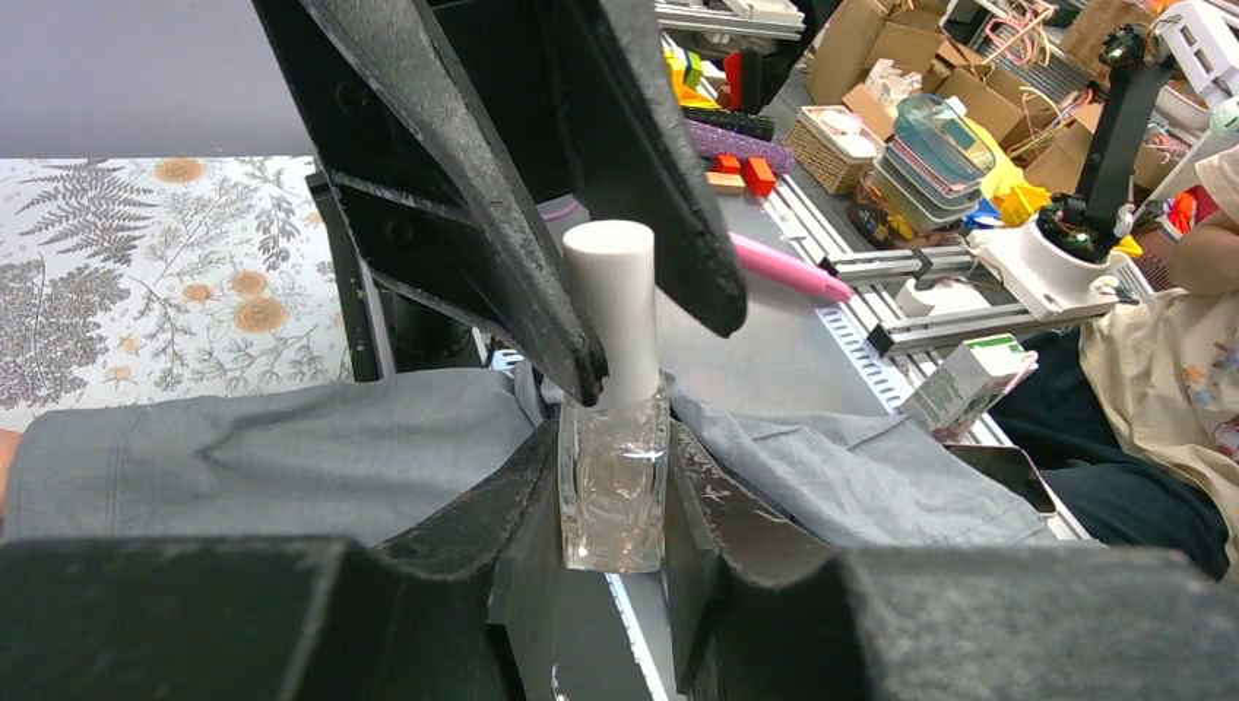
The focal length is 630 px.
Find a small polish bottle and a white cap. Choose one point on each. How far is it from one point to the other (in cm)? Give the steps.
Small polish bottle: pixel (612, 434), depth ≈ 11.5 cm
White cap: pixel (608, 247), depth ≈ 9.9 cm
Gap in the image plane ≈ 3.1 cm
Depth gap = 11.5 - 9.9 = 1.6 cm
Straight-line distance = √(gap in the image plane² + depth gap²) = √(3.1² + 1.6²) = 3.5 cm
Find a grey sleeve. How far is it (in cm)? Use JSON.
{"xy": [338, 459], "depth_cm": 41.5}
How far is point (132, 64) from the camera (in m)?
0.579
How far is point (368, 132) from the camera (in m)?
0.130
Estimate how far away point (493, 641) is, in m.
0.062
